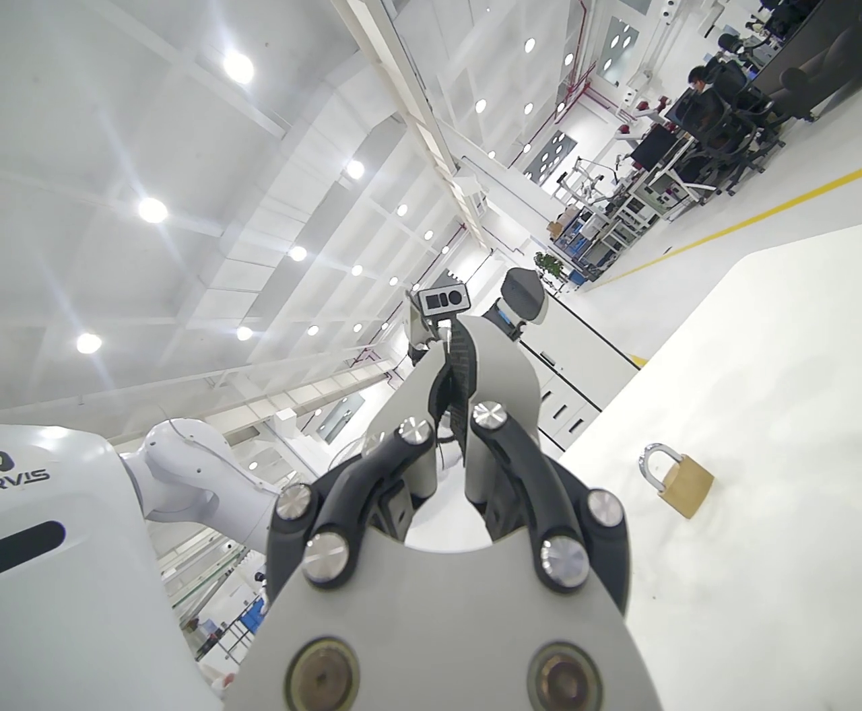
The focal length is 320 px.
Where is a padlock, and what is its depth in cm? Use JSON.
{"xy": [687, 485], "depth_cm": 26.9}
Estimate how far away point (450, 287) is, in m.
0.395
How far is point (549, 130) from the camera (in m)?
6.116
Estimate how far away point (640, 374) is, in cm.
54.3
